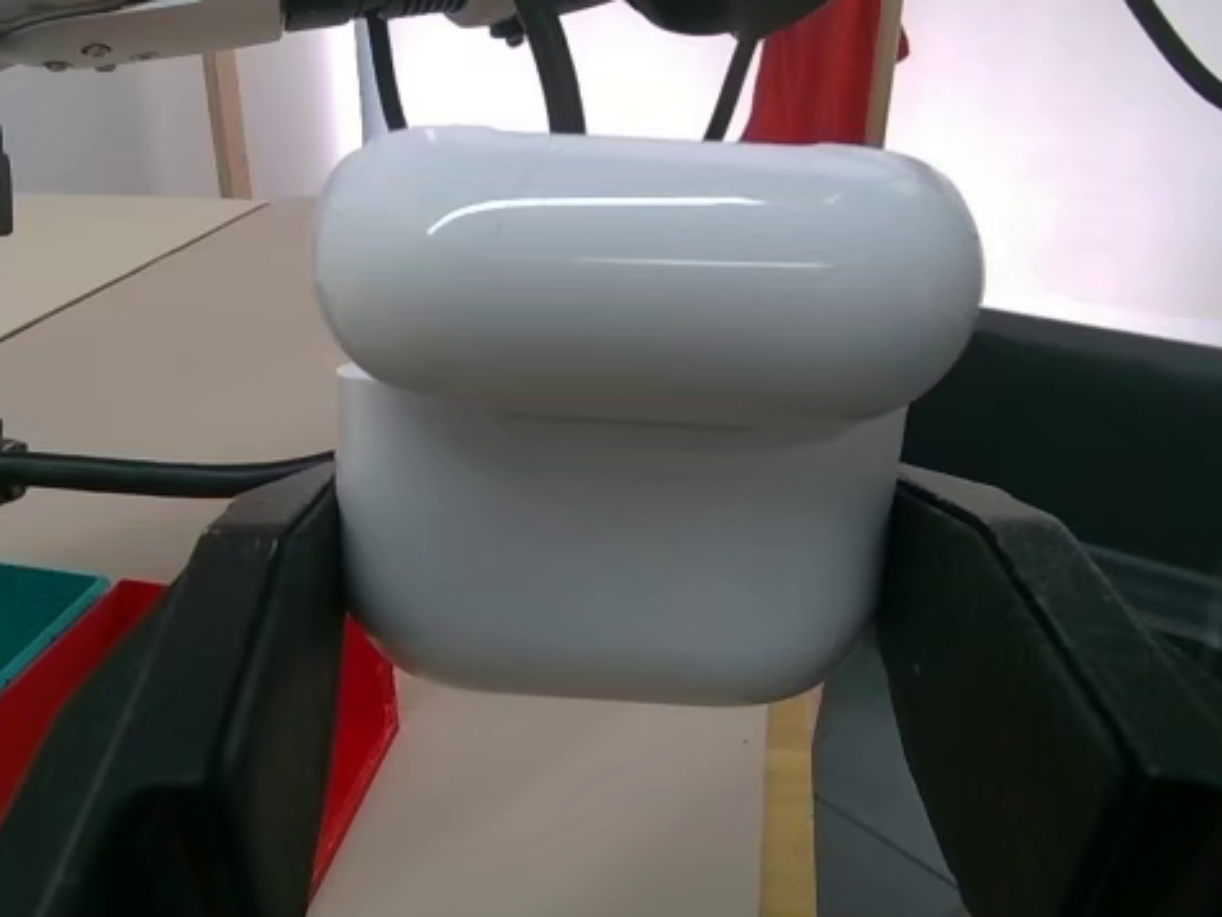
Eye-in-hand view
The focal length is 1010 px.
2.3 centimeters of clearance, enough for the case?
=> No.
